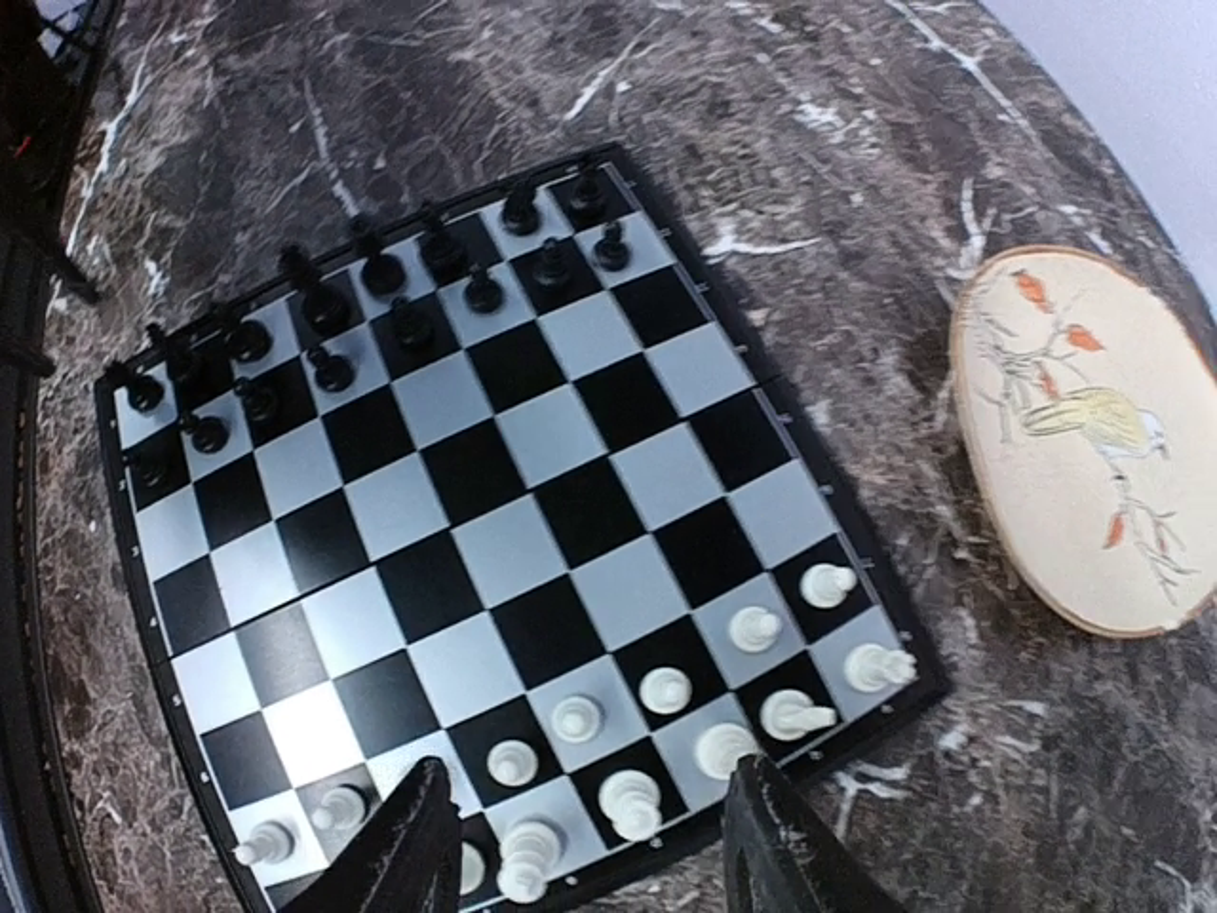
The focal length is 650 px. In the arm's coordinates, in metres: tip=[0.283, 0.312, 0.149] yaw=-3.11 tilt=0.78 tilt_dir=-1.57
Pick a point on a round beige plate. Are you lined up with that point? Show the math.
Round beige plate: at (1084, 385)
Going straight down, the gripper lands at: (584, 731)
Error right in the picture ~ 0.247 m
Error up in the picture ~ 0.136 m
Picture right, in the arm's axes = (cos(yaw), sin(yaw)) = (cos(-3.11), sin(-3.11)) = (-1.000, -0.032)
Picture up, in the arm's axes = (-sin(yaw), cos(yaw)) = (0.032, -1.000)
Move = error right * picture right + error up * picture up = 0.247 * (-1.000, -0.032) + 0.136 * (0.032, -1.000) = (-0.243, -0.144) m
Target = tip + move = (0.283, 0.312) + (-0.243, -0.144) = (0.040, 0.168) m
Length of the move = sqrt((-0.243)**2 + (-0.144)**2) = 0.282 m
Lined up (within 0.02 m)? 0.282 >= 0.02, so no
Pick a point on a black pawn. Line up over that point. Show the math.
Black pawn: at (331, 369)
Going straight down, the gripper lands at: (584, 731)
Error right in the picture ~ -0.099 m
Error up in the picture ~ 0.130 m
Picture right, in the arm's axes = (cos(yaw), sin(yaw)) = (cos(-3.11), sin(-3.11)) = (-1.000, -0.032)
Picture up, in the arm's axes = (-sin(yaw), cos(yaw)) = (0.032, -1.000)
Move = error right * picture right + error up * picture up = -0.099 * (-1.000, -0.032) + 0.130 * (0.032, -1.000) = (0.103, -0.127) m
Target = tip + move = (0.283, 0.312) + (0.103, -0.127) = (0.386, 0.185) m
Length of the move = sqrt(0.103**2 + (-0.127)**2) = 0.164 m
Lined up already (within 0.02 m)? 0.164 >= 0.02, so no
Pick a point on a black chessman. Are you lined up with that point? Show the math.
Black chessman: at (383, 274)
Going straight down, the gripper lands at: (584, 731)
Error right in the picture ~ -0.083 m
Error up in the picture ~ 0.172 m
Picture right, in the arm's axes = (cos(yaw), sin(yaw)) = (cos(-3.11), sin(-3.11)) = (-1.000, -0.032)
Picture up, in the arm's axes = (-sin(yaw), cos(yaw)) = (0.032, -1.000)
Move = error right * picture right + error up * picture up = -0.083 * (-1.000, -0.032) + 0.172 * (0.032, -1.000) = (0.089, -0.169) m
Target = tip + move = (0.283, 0.312) + (0.089, -0.169) = (0.372, 0.143) m
Length of the move = sqrt(0.089**2 + (-0.169)**2) = 0.191 m
Lined up (within 0.02 m)? 0.191 >= 0.02, so no
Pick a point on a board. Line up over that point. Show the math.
Board: at (535, 512)
Going straight down, the gripper lands at: (584, 731)
Error right in the picture ~ -0.018 m
Error up in the picture ~ 0.076 m
Picture right, in the arm's axes = (cos(yaw), sin(yaw)) = (cos(-3.11), sin(-3.11)) = (-1.000, -0.032)
Picture up, in the arm's axes = (-sin(yaw), cos(yaw)) = (0.032, -1.000)
Move = error right * picture right + error up * picture up = -0.018 * (-1.000, -0.032) + 0.076 * (0.032, -1.000) = (0.020, -0.075) m
Target = tip + move = (0.283, 0.312) + (0.020, -0.075) = (0.303, 0.237) m
Length of the move = sqrt(0.020**2 + (-0.075)**2) = 0.078 m
Lined up already (within 0.02 m)? 0.078 >= 0.02, so no
